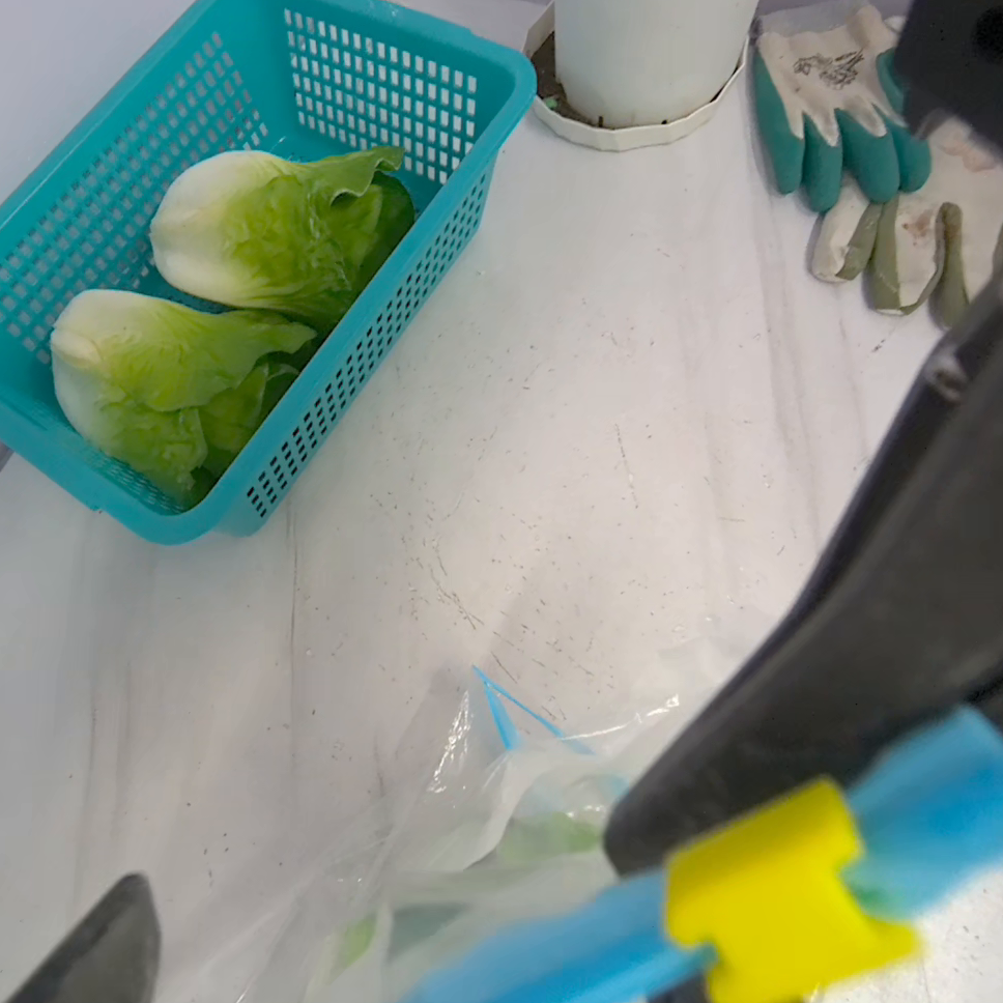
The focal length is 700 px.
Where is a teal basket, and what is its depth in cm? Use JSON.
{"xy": [302, 69], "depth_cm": 53.1}
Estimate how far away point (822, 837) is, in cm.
6.5
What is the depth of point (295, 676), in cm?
41.9
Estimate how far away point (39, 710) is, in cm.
43.7
